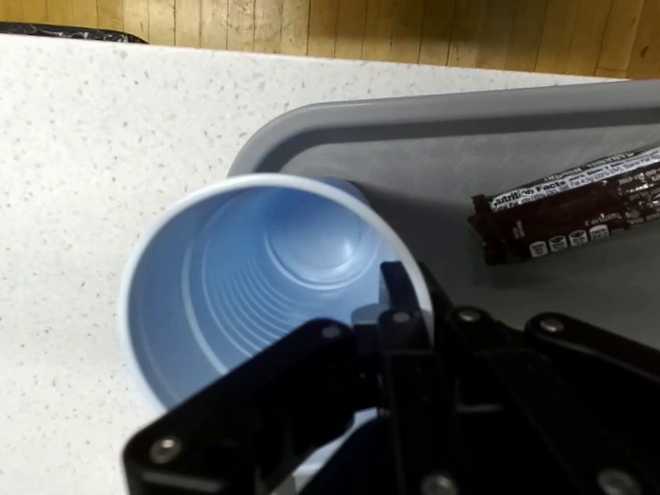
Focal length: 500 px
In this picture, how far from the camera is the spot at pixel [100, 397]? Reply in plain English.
I'd estimate 318 mm.
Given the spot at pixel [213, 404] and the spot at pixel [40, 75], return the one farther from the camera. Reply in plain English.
Farther: the spot at pixel [40, 75]
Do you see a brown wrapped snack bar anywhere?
yep
